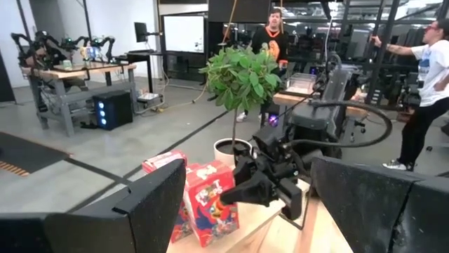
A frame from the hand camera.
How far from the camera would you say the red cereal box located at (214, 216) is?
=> 38 cm.
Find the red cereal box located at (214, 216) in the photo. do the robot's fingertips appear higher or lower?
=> Higher.
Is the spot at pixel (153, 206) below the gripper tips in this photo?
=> Yes.
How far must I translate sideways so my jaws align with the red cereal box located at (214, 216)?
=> 3 cm left.
